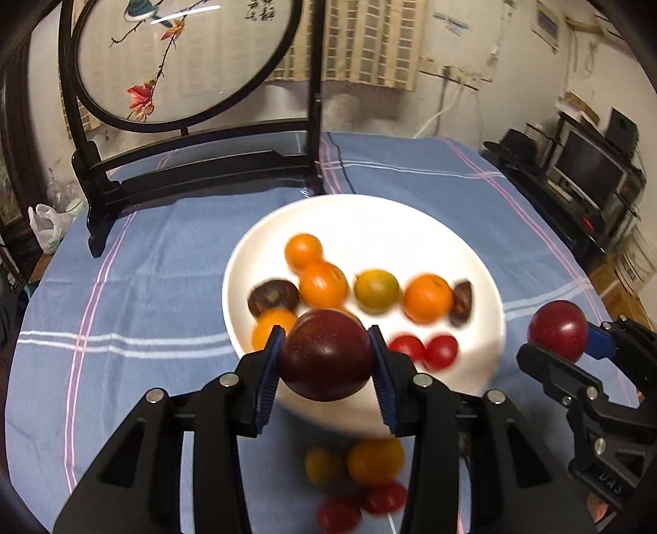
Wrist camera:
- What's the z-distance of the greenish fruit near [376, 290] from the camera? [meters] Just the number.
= 0.199
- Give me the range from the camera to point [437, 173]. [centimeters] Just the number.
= 43.1
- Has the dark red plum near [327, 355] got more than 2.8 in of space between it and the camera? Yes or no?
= Yes
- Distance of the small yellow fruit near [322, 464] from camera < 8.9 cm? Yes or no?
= No
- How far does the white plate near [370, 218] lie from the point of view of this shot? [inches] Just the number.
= 11.3
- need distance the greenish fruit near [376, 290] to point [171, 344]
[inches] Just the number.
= 7.3
